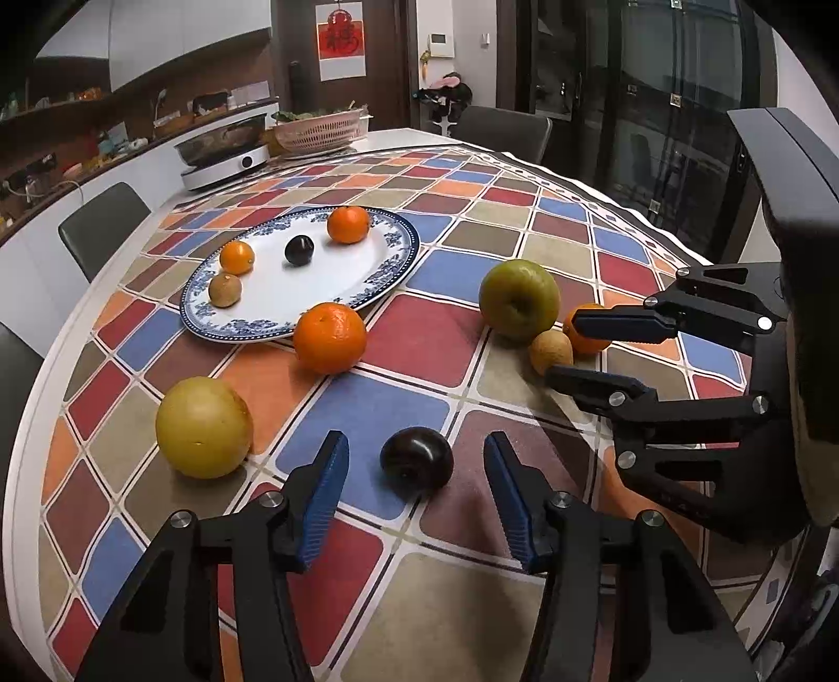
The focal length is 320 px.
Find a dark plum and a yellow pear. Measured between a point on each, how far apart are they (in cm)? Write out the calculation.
Dark plum: pixel (417, 462), depth ≈ 11.9 cm
Yellow pear: pixel (203, 428), depth ≈ 11.2 cm
Difference across the image ≈ 9.0 cm
Depth difference = 11.9 - 11.2 = 0.7 cm
Total distance = √(difference across the image² + depth difference²) = √(9.0² + 0.7²) = 9.0 cm
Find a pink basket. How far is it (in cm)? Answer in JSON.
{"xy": [320, 131], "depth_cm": 59.5}
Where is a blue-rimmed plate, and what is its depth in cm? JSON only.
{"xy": [401, 257], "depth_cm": 24.2}
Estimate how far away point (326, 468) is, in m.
0.097
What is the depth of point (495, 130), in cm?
68.9
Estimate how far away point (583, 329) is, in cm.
15.7
